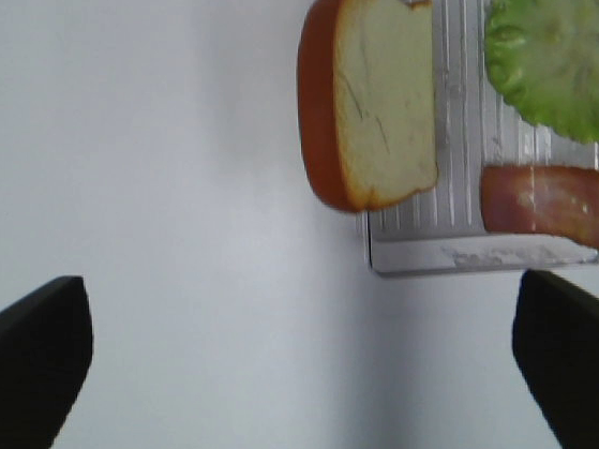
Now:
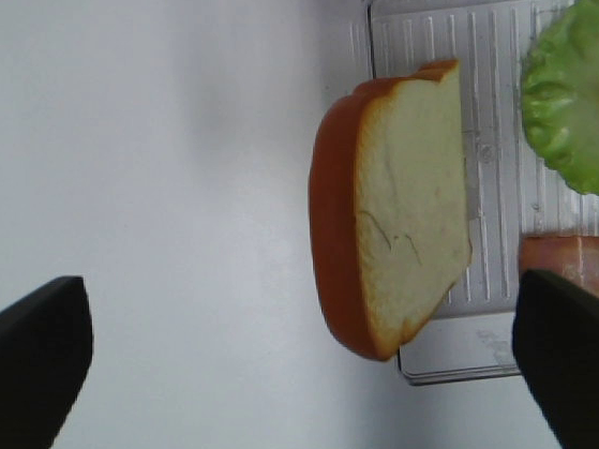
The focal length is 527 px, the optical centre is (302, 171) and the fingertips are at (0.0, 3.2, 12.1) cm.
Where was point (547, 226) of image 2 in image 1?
[505, 159]
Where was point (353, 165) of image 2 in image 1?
[333, 31]
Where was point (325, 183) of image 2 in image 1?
[312, 47]
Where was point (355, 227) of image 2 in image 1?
[333, 82]
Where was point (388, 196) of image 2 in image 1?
[362, 76]
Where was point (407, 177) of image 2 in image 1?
[380, 71]
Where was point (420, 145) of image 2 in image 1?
[392, 52]
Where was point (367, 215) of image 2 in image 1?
[343, 79]
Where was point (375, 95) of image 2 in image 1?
out of view
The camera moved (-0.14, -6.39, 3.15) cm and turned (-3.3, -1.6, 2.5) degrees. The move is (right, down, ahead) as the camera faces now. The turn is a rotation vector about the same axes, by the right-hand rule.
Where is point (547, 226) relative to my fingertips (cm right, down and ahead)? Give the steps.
Same point in image 1: (505, 159)
Lens distortion: small
With the camera's turn undone = (505, 159) rotated by (3.3, 1.6, -2.5) degrees = (521, 119)
Disparity in y = 119 - 226 = -107 px
Pixels from centre = 119 - 171 = -52 px
Depth = (focal length * move down - pixels from centre * move ahead) / disparity = (527 * (-6.39) - (-52) * 3.15) / (-107) = (-3367.53 - (-163.8)) / (-107) = -3203.73 / (-107) = 29.9 cm
Right of the camera = (x - centre x) * depth / focal length = (547 - 302) * 29.9 / 527 = 13.9 cm
Down from the camera = (y - centre y) * depth / focal length = (226 - 171) * 29.9 / 527 = 3.1 cm
From the fingertips = (right, down, depth) - fingertips = (13.9, 3.1, 29.9) - (0.0, 3.2, 12.1) = (13.9, -0.1, 17.8) cm
Would closing now pinch that exact spot? no
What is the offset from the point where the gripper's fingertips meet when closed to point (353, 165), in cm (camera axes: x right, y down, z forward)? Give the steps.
Same point in image 1: (333, 31)
Lens distortion: small
With the camera's turn undone = (333, 31) rotated by (3.3, 1.6, -2.5) degrees = (342, -4)
Disparity in y = -4 - 165 = -169 px
Pixels from centre = -4 - 171 = -175 px
Depth = (focal length * move down - pixels from centre * move ahead) / disparity = (527 * (-6.39) - (-175) * 3.15) / (-169) = (-3367.53 - (-551.25)) / (-169) = -2816.28 / (-169) = 16.7 cm
Right of the camera = (x - centre x) * depth / focal length = (353 - 302) * 16.7 / 527 = 1.6 cm
Down from the camera = (y - centre y) * depth / focal length = (165 - 171) * 16.7 / 527 = -0.2 cm
From the fingertips = (right, down, depth) - fingertips = (1.6, -0.2, 16.7) - (0.0, 3.2, 12.1) = (1.6, -3.4, 4.6) cm
Would closing now pinch that exact spot? no
